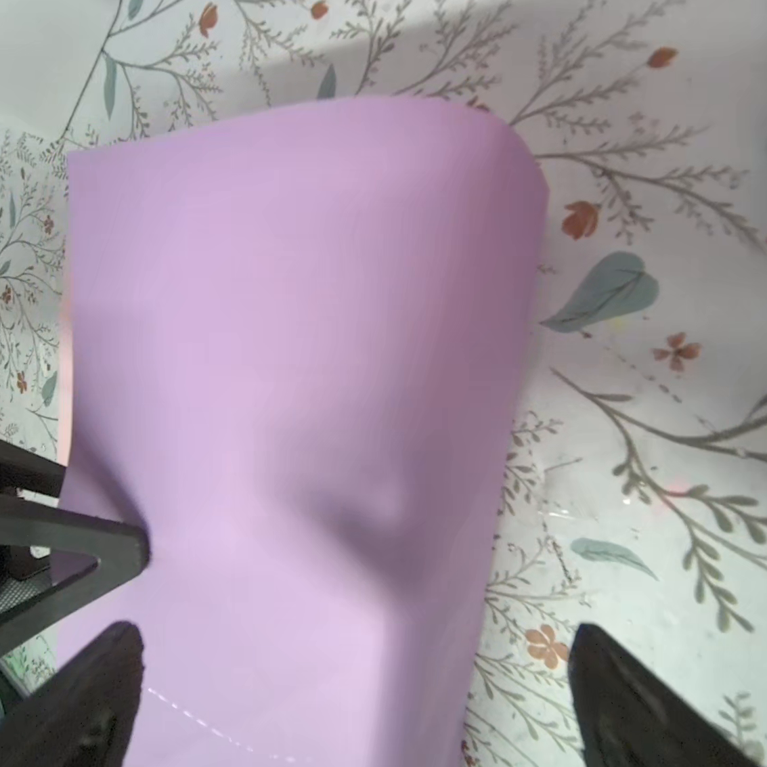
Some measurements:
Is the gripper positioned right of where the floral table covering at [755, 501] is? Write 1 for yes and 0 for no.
0
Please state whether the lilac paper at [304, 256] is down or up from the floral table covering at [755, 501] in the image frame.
up
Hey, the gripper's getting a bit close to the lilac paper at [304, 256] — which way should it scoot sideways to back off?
right
